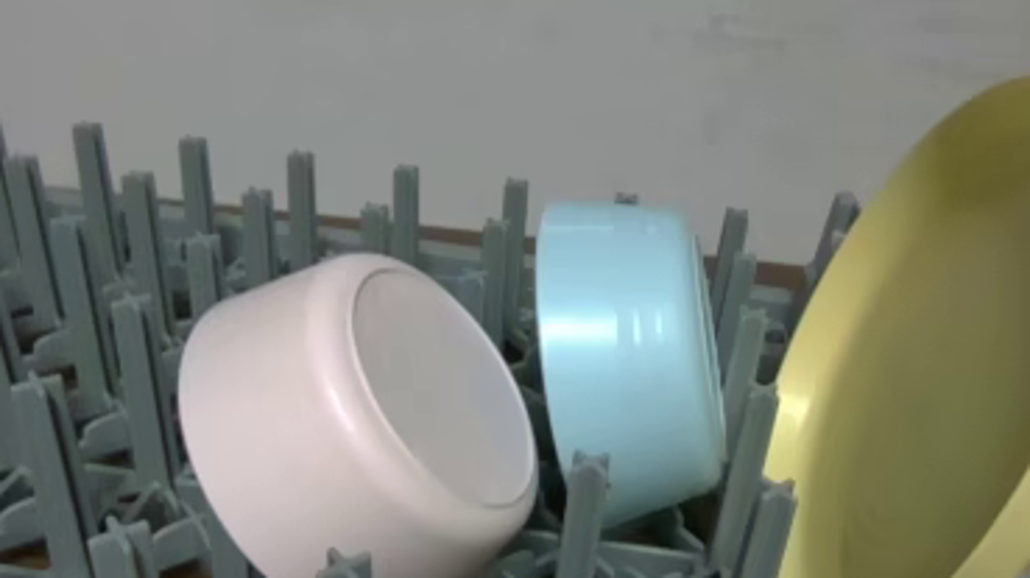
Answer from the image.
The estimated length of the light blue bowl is 10.2 centimeters.
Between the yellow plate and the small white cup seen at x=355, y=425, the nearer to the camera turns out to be the small white cup.
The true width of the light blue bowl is 5.5 centimeters.
